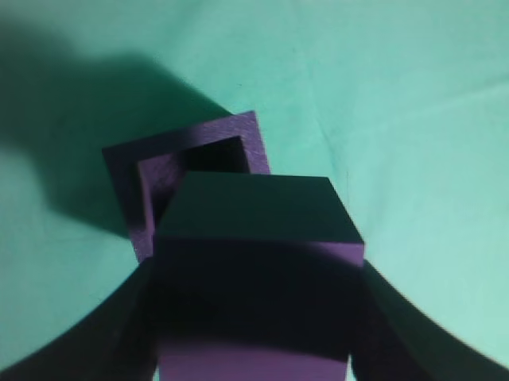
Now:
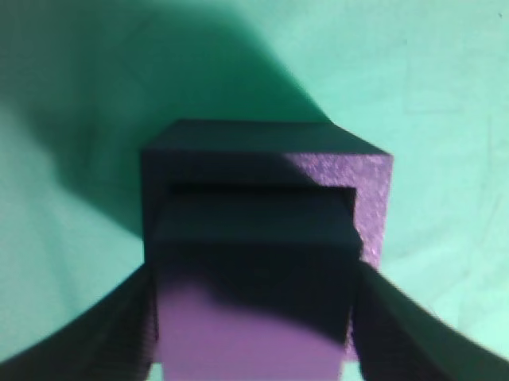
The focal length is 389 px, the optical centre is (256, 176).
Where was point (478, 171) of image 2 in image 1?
[327, 157]
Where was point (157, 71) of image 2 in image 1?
[76, 151]
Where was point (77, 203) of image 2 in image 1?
[41, 265]
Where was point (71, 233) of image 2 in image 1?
[42, 289]
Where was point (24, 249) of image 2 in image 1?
[8, 313]
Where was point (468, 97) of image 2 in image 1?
[301, 110]
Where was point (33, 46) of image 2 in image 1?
out of view
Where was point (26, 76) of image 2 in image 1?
out of view
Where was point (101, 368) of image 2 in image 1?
on the gripper
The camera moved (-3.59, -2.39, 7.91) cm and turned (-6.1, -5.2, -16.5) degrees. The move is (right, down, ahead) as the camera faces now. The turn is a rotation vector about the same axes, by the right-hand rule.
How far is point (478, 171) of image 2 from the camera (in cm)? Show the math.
Match in image 1: (327, 157)
Lens distortion: small
Corrected for the turn = (327, 157) rotated by (6.1, 5.2, 16.5) degrees = (373, 142)
Disparity in x = 373 − 478 = -105 px
Pixels from centre = 373 − 256 = 117 px
Depth = (focal length × move right − pixels from centre × move ahead) / disparity = (389 × (-3.59) − 117 × 7.91) / (-105) = (-1396.51 − 925.47) / (-105) = -2321.98 / (-105) = 22.1 cm
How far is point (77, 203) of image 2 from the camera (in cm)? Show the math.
Match in image 1: (41, 265)
Lens distortion: small
Corrected for the turn = (41, 265) rotated by (6.1, 5.2, 16.5) degrees = (77, 164)
Disparity in y = 164 − 203 = -39 px
Pixels from centre = 164 − 176 = -12 px
Depth = (focal length × move down − pixels from centre × move ahead) / disparity = (389 × (-2.39) − (-12) × 7.91) / (-39) = (-929.71 − (-94.92)) / (-39) = -834.79 / (-39) = 21.4 cm
